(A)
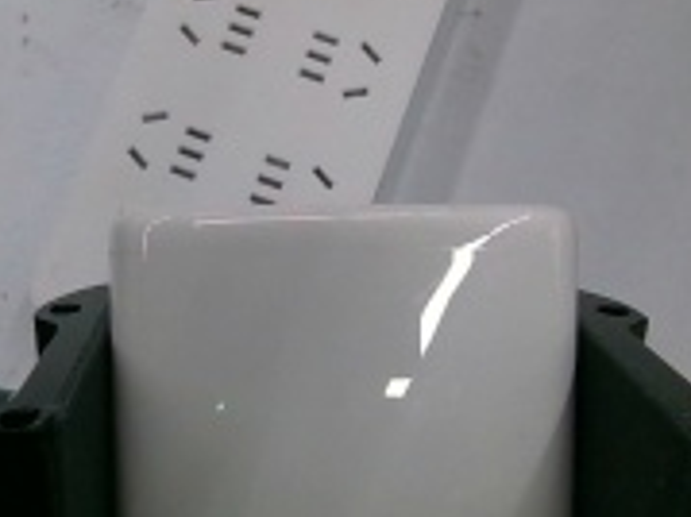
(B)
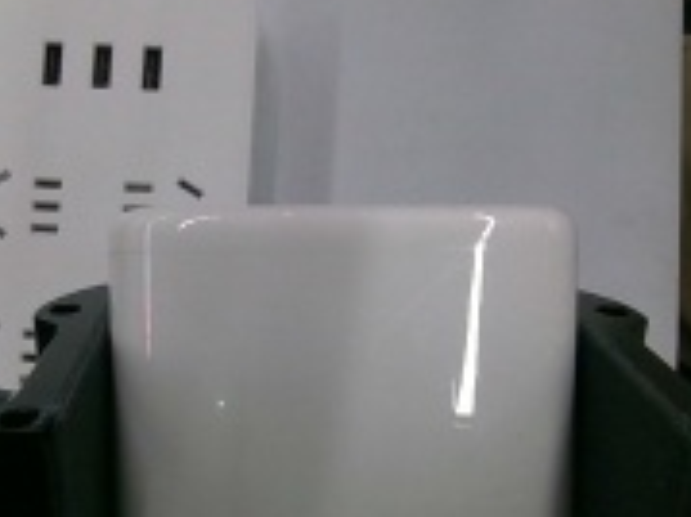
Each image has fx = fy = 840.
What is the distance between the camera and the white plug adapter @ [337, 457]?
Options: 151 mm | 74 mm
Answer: 74 mm
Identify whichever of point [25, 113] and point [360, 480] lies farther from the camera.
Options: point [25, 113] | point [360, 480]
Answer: point [25, 113]
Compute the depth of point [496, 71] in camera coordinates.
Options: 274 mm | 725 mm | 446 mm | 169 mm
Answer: 274 mm
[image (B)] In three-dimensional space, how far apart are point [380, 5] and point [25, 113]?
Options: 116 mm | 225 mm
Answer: 116 mm
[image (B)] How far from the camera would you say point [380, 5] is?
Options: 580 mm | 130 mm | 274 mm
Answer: 274 mm
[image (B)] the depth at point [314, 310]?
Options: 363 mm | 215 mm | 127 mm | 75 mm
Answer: 75 mm
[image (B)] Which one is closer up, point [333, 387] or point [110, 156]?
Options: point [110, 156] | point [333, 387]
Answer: point [333, 387]
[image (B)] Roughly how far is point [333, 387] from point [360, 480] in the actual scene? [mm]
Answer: 9 mm
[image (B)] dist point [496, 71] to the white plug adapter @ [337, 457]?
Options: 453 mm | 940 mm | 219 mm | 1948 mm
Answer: 219 mm
